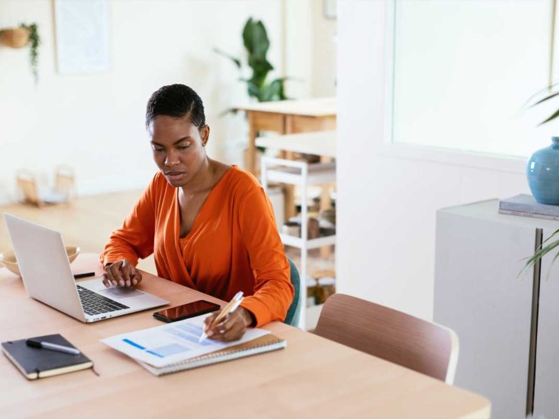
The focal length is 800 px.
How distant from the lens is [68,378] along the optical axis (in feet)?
4.70

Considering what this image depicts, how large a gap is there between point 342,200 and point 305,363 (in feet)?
7.15

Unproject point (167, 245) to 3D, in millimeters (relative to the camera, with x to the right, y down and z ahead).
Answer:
(-297, 96, 2113)

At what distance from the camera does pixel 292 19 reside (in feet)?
25.5

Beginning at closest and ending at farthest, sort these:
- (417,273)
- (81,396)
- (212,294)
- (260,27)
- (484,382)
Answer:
(81,396)
(212,294)
(484,382)
(417,273)
(260,27)

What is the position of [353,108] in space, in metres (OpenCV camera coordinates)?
(0.32, -0.44, 3.47)

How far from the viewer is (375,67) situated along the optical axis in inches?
132

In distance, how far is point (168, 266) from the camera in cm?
213

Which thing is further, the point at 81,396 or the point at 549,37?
the point at 549,37

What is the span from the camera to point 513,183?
2.83m

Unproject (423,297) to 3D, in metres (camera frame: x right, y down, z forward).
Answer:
(0.59, 0.36, 3.26)

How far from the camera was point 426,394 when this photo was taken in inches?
52.5

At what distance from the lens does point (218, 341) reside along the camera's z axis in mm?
1549

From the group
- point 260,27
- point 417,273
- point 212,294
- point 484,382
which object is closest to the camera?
point 212,294

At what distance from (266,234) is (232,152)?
18.9 feet

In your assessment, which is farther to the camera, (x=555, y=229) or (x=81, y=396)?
(x=555, y=229)

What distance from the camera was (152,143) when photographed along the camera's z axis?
6.53 feet

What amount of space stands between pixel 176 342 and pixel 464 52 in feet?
6.42

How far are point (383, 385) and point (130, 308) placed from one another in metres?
0.67

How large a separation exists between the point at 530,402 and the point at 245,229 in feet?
3.44

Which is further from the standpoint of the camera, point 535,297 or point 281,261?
point 535,297

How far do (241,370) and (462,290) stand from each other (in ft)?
4.06

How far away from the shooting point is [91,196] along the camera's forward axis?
6759 mm
